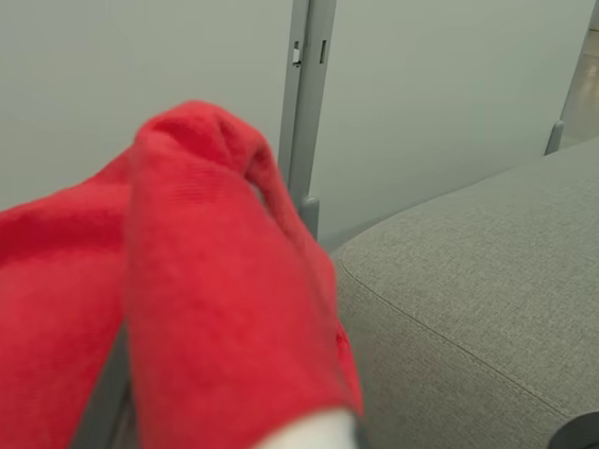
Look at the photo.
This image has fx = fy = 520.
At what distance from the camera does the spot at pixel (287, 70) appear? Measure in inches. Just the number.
28.6
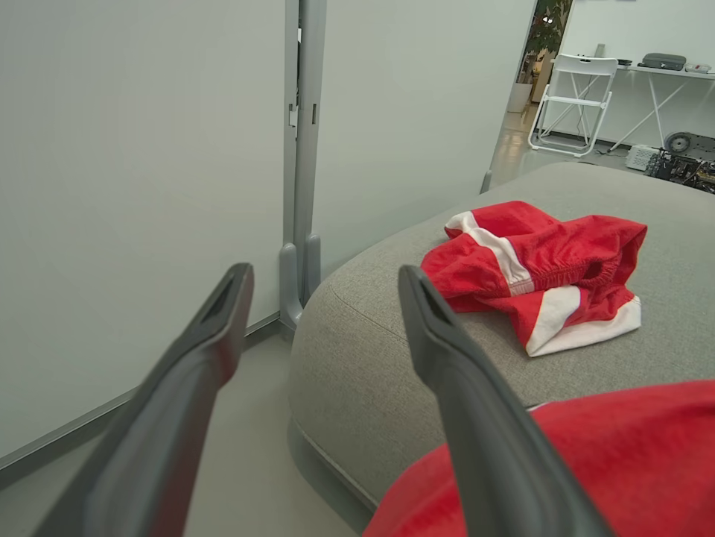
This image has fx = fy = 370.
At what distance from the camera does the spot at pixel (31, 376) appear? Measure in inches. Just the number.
16.4
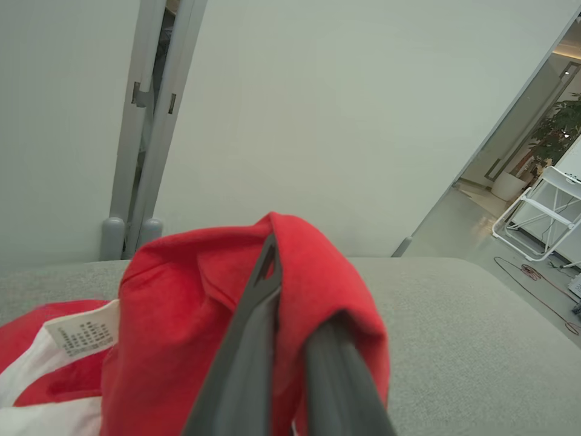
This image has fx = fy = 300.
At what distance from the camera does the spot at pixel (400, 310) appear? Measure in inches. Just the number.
18.6
